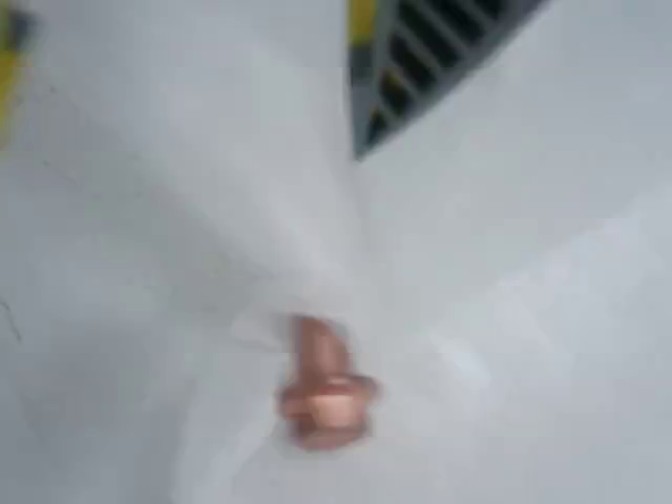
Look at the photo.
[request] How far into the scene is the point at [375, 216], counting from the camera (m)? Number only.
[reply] 0.215
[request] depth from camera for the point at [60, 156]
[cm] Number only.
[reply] 19.2
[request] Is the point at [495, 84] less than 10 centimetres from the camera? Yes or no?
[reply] No
